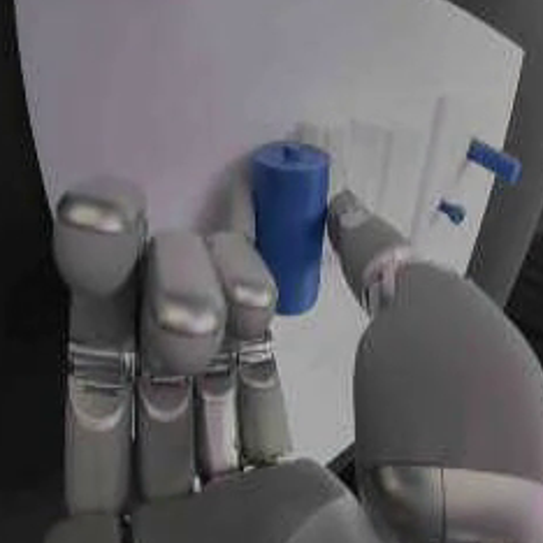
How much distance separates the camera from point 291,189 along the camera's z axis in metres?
0.12

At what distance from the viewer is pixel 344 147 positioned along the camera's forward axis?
14.5 cm

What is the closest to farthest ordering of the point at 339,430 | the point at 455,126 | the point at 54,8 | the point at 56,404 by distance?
the point at 54,8, the point at 56,404, the point at 455,126, the point at 339,430

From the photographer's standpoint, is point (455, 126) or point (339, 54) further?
point (455, 126)

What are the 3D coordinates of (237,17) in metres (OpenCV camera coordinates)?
(-0.013, -0.077, 0.103)

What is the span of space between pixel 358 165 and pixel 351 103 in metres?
0.03

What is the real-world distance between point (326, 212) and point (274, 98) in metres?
0.04

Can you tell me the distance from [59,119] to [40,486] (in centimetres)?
16.9

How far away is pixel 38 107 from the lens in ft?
0.27

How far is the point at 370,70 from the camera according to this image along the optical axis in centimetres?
14.3

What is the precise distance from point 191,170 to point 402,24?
128 mm

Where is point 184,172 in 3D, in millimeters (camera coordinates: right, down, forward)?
(-35, -31, 120)

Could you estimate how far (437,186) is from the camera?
211mm

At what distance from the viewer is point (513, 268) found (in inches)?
22.57

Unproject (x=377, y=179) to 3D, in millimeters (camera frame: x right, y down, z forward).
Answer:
(63, -44, 178)

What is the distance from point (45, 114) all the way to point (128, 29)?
0.04 m

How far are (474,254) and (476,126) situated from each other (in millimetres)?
189

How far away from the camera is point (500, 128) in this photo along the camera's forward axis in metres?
0.25

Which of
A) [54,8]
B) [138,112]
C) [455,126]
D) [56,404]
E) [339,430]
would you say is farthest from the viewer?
[339,430]

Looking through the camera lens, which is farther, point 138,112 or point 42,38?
point 138,112

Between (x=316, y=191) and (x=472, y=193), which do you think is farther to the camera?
(x=472, y=193)

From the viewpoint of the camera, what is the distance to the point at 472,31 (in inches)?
6.63

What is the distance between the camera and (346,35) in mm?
128
